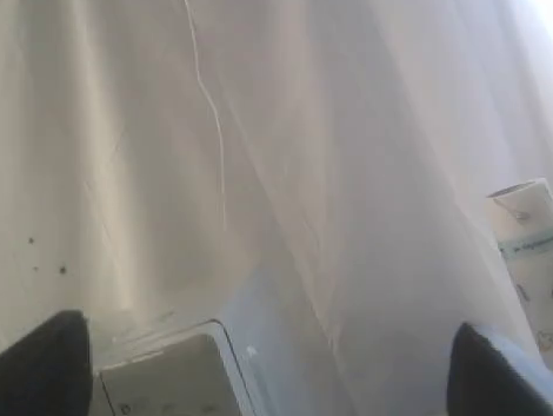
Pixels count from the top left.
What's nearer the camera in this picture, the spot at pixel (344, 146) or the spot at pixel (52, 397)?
the spot at pixel (52, 397)
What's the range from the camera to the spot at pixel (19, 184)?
approximately 823 millimetres
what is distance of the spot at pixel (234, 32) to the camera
approximately 781 millimetres
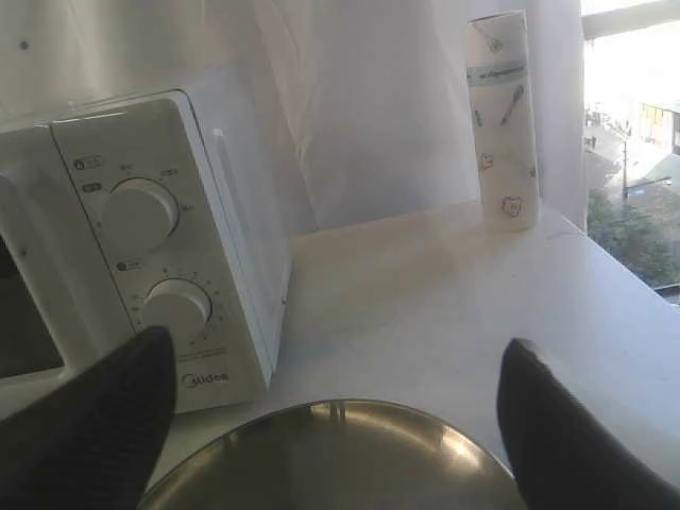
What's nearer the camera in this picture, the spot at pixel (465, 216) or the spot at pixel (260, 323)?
the spot at pixel (260, 323)
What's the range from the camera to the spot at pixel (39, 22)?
approximately 692 millimetres
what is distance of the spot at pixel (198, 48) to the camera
approximately 706 millimetres
